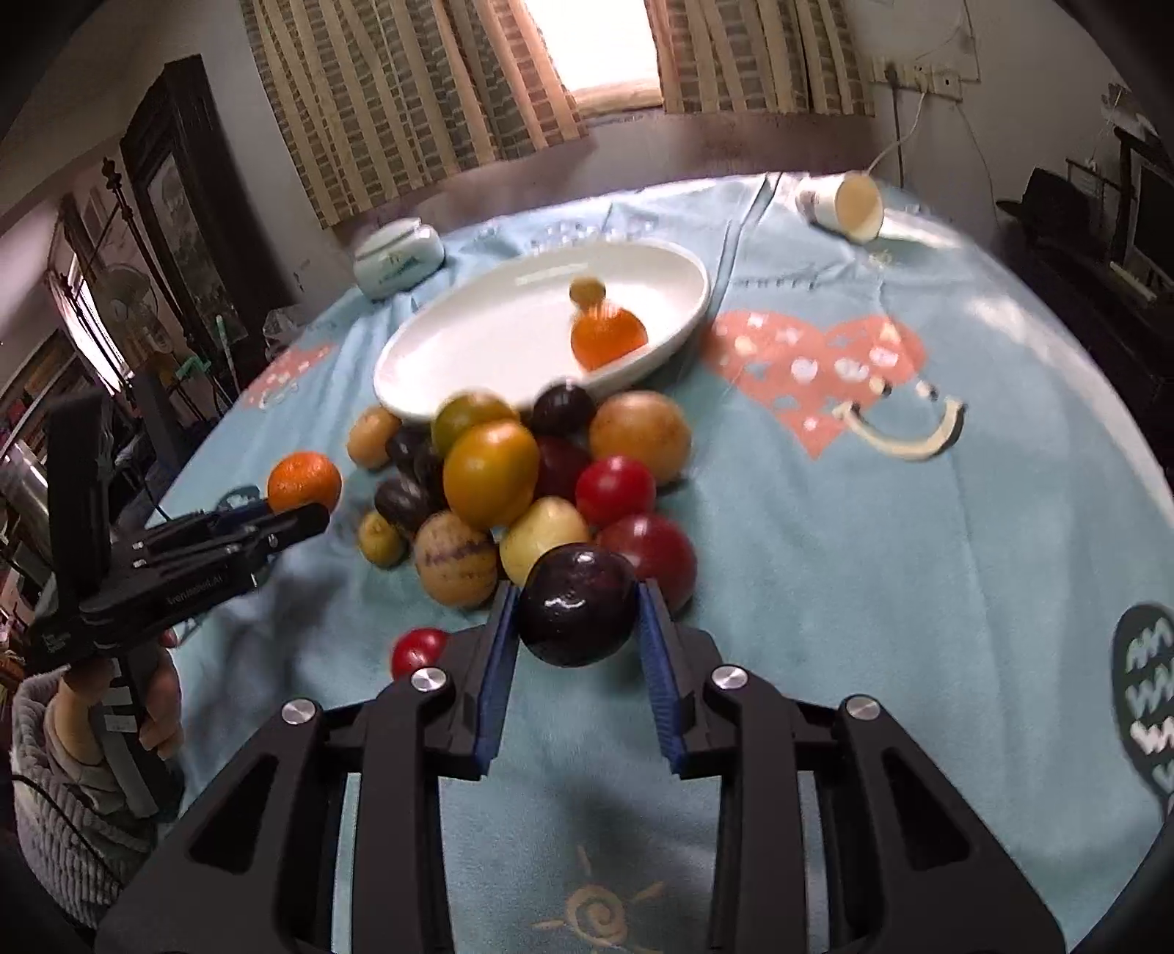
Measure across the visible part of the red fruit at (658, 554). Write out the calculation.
True size ≈ 3.6 cm
Edges: (620, 519), (694, 587)
Size in pixels = sqrt((694 - 620)^2 + (587 - 519)^2) = 100 px
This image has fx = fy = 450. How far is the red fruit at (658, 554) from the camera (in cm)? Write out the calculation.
Depth = focal length * true size / size in pixels = 450 * 3.6 / 100 = 16.2 cm
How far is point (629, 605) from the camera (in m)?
0.116
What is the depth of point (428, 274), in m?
0.563
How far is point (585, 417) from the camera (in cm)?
19.9
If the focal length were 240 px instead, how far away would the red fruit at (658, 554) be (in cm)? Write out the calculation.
Depth = focal length * true size / size in pixels = 240 * 3.6 / 100 = 8.6 cm
